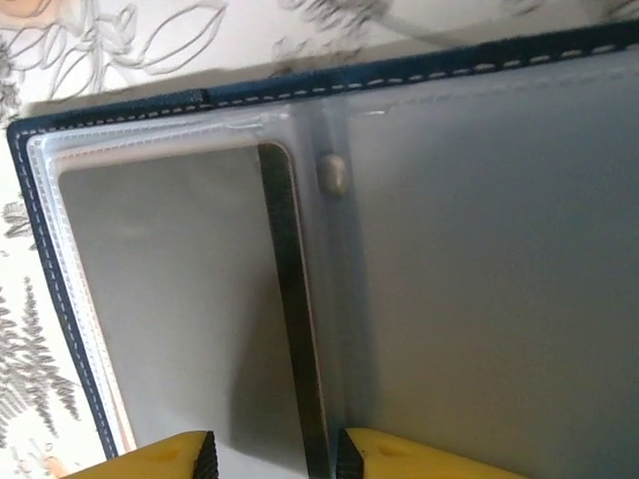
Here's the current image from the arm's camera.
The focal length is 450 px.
In the wrist view, the vertical jog that puts the tool tip in line with the small snap stud is 5.6cm up.
The side offset from the fingertips to the small snap stud works out to 0.8cm right.
